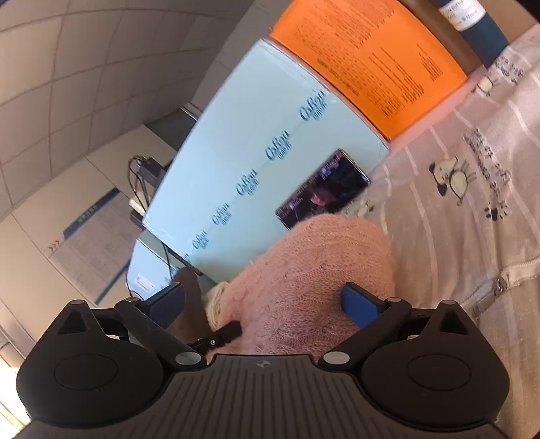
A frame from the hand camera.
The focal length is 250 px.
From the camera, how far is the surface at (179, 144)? Around 3.488m
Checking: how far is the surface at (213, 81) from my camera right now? Around 3.701m
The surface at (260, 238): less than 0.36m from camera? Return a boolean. False
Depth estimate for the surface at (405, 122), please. Around 0.345m
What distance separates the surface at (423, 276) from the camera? Around 0.150m
